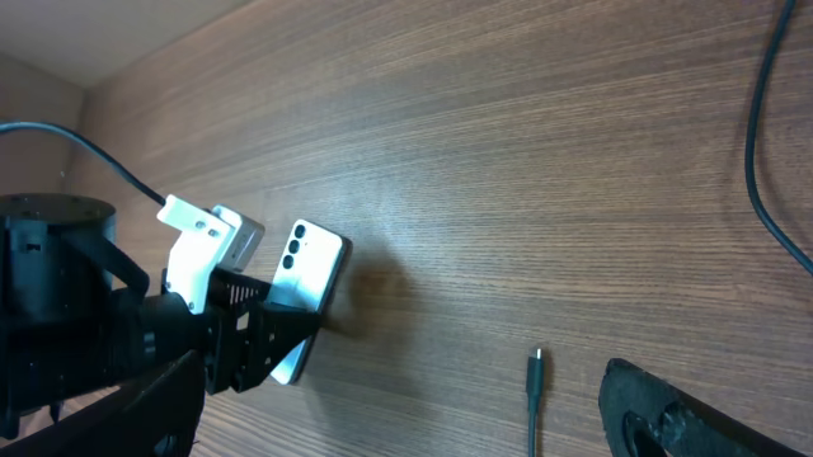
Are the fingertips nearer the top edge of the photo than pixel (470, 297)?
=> no
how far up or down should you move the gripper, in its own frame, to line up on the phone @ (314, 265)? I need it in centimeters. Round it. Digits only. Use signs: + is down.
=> 12
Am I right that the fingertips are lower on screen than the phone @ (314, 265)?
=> yes
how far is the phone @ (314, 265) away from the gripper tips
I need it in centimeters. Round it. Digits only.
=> 29
